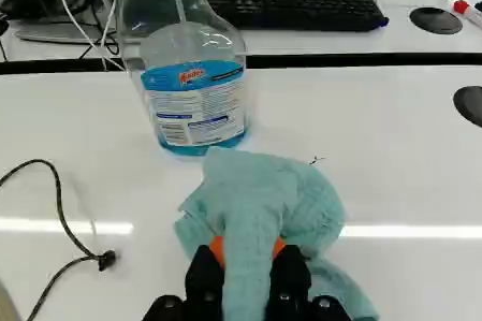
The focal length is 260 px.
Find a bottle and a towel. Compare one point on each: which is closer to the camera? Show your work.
Bottle: pixel (184, 55), depth ≈ 21.1 cm
Towel: pixel (252, 200), depth ≈ 13.6 cm
Depths: 13.6 < 21.1
Closer to the camera: towel
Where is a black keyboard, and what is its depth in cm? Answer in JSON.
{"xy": [248, 6], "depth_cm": 42.3}
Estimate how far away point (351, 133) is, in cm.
33.1
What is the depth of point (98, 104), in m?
0.352
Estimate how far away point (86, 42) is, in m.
0.408
